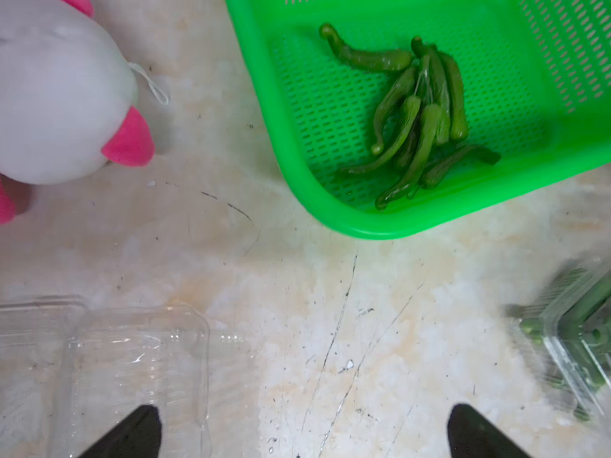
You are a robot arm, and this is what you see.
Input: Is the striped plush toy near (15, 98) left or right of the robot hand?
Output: left
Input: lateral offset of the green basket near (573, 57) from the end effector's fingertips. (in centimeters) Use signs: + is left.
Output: -29.0
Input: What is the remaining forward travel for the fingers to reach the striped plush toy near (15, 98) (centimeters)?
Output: 13.3
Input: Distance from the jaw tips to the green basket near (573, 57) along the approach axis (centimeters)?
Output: 31.1
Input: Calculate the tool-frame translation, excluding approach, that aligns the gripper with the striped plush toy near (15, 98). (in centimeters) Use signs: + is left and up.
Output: [16.8, 8.2]
